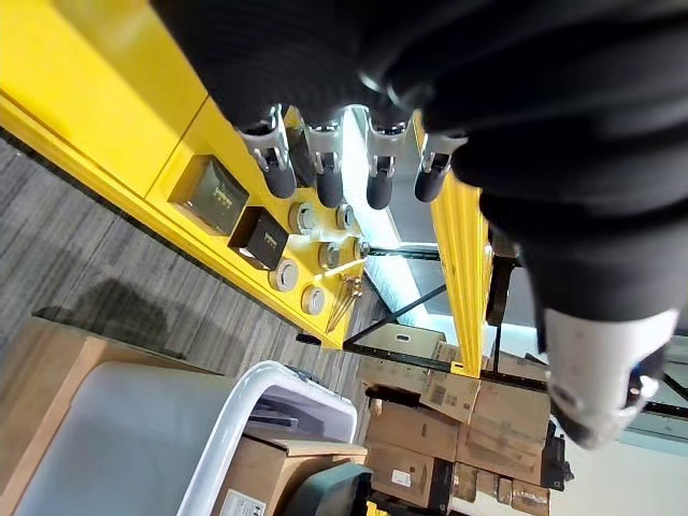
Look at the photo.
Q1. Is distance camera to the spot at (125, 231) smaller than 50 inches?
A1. Yes

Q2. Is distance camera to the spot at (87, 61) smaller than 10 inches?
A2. No

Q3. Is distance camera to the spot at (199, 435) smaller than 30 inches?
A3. Yes

